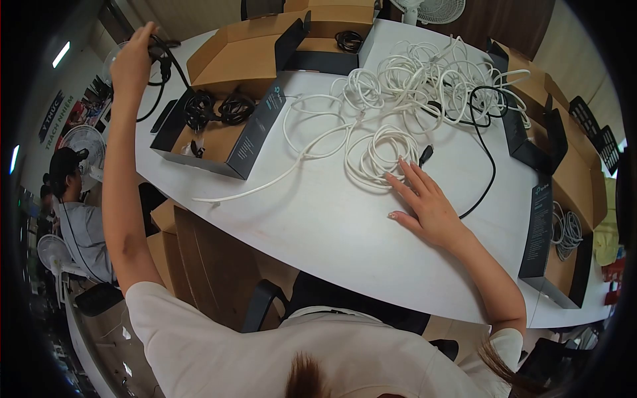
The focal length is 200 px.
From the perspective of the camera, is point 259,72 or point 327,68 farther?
point 327,68

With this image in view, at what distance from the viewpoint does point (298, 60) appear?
0.518 m

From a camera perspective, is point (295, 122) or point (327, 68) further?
point (327, 68)

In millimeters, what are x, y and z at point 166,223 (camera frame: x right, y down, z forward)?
(-649, 108, 664)

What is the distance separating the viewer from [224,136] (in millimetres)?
461

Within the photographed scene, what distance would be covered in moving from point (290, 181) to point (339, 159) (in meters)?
0.104

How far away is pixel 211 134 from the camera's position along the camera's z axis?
0.465 m

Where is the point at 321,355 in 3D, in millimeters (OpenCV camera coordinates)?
(-1, 167, 168)

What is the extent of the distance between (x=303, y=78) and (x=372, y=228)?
430 millimetres

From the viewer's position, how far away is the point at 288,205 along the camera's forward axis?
36.8 centimetres

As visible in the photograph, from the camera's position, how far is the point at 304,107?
17.55 inches

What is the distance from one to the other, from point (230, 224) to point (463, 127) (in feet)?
1.821

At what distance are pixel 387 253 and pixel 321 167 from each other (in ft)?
0.648

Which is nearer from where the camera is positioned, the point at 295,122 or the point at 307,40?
the point at 295,122

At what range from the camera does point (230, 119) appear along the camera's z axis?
18.22 inches

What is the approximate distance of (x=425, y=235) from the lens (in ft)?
0.972

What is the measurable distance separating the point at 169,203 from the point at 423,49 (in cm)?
100.8

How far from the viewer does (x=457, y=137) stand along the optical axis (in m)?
0.368

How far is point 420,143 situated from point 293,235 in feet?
1.021

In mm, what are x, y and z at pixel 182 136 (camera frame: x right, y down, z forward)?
(-410, -181, 478)

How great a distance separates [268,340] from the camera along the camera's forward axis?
184 millimetres
